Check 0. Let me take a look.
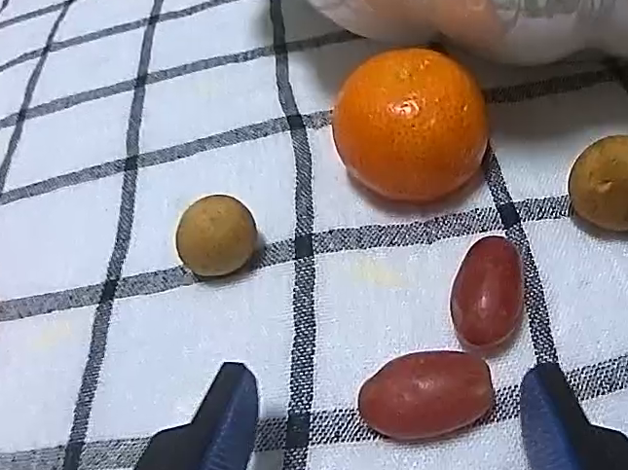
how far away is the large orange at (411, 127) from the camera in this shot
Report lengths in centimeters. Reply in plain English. The distance between the lens and the large orange at (411, 127) is 15.4 cm.
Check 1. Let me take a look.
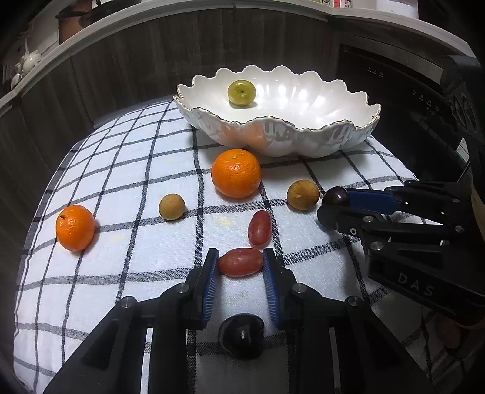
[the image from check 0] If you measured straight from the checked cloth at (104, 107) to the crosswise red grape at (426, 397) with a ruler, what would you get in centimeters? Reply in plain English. In the real scene, the checked cloth at (104, 107) and the crosswise red grape at (426, 397) are separated by 18.2 cm, point to point.
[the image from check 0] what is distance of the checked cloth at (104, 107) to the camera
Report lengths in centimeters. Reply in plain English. Seen from the camera, the checked cloth at (104, 107) lies at a depth of 22.4 cm.
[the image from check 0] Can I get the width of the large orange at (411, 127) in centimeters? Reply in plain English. The span of the large orange at (411, 127) from edge to edge is 4.3 cm.
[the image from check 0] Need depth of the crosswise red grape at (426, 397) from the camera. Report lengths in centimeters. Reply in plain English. Relative to the camera, the crosswise red grape at (426, 397) sits at a depth of 12.3 cm.
